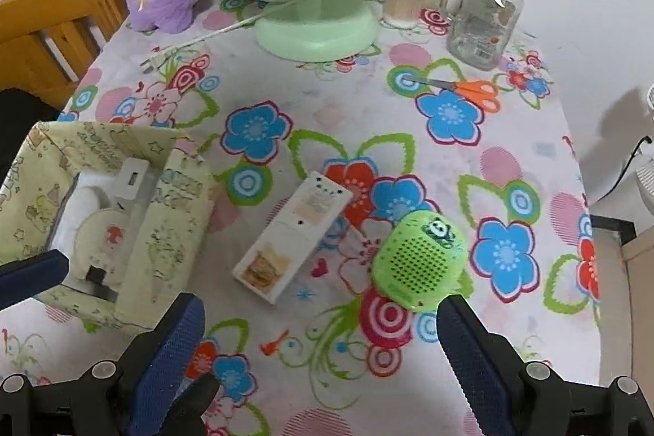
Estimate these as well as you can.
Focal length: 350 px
- Versus the white charger block located at [295, 231], is the green speaker further right or further left in the image?
= right
- Is the width of the white charger block located at [295, 231] greater than 6.5 centimetres? Yes or no?
= No
